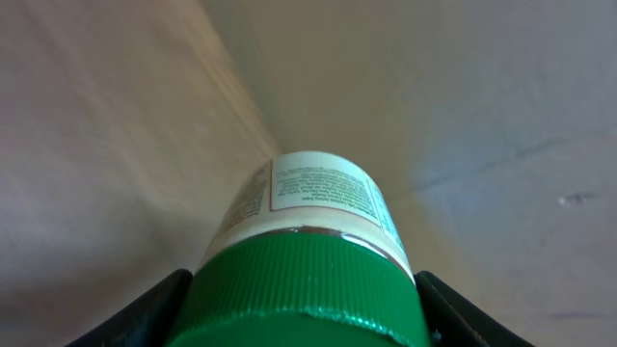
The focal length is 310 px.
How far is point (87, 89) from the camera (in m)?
0.23
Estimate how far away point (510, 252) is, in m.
0.26
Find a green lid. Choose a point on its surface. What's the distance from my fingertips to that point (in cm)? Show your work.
Where the fingertips would meet: pixel (305, 286), depth ≈ 9.5 cm
Green lid: pixel (296, 288), depth ≈ 6.2 cm
Ahead = object depth - fingertip depth = 6.2 - 9.5 = -3.3 cm
Right of the fingertips ≈ -0.2 cm
Down from the fingertips ≈ -1.2 cm
Straight-line distance = √(ahead² + right² + down²) = √((-3.3)² + (-0.2)² + (-1.2)²) = 3.5 cm
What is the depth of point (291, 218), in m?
0.08
